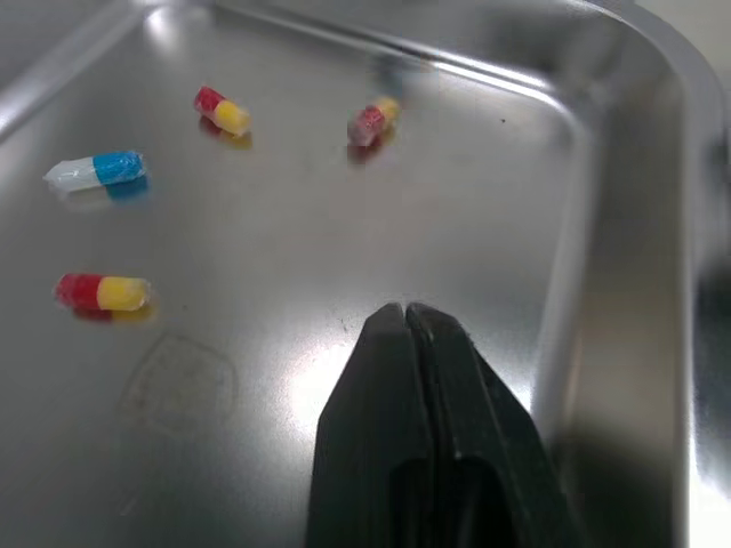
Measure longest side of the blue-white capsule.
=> Looks like 1.0 inches.
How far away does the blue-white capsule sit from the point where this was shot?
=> I'd say 4.8 inches.
